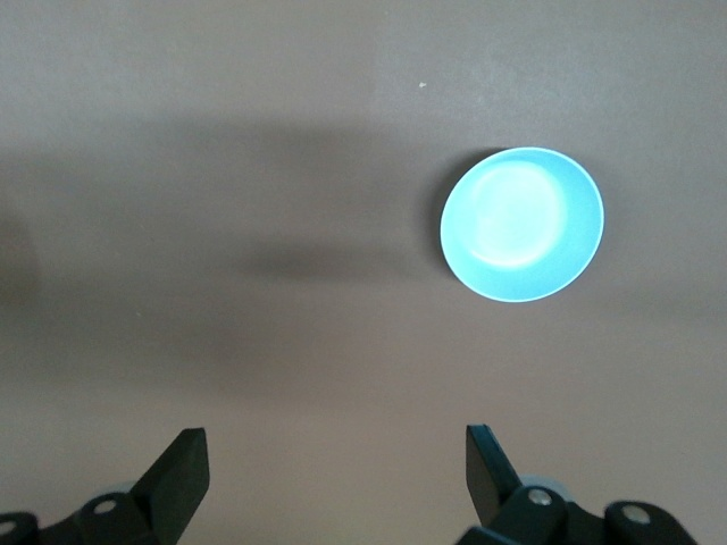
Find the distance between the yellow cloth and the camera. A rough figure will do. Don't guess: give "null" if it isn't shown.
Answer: null
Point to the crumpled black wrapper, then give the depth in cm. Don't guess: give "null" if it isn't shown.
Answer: null
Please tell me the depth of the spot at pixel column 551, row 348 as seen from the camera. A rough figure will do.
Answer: 40 cm.
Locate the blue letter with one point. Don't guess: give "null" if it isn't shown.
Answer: null
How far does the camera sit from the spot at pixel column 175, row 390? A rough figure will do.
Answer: 46 cm.
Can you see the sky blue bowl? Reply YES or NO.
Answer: YES.
